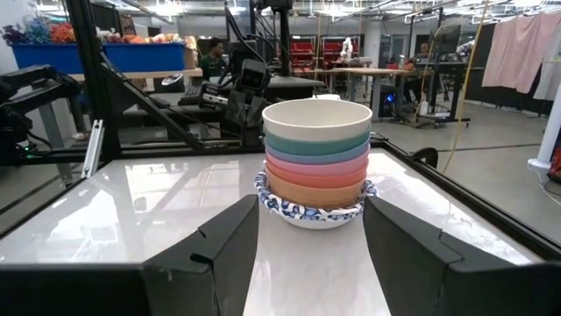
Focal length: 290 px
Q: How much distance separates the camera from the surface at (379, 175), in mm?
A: 606
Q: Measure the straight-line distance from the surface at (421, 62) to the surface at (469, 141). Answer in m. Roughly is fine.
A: 1.62
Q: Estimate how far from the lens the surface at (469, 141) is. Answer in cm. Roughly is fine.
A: 341
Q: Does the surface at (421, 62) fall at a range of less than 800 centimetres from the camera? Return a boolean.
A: true
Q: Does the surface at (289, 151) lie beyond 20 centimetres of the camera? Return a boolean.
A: true
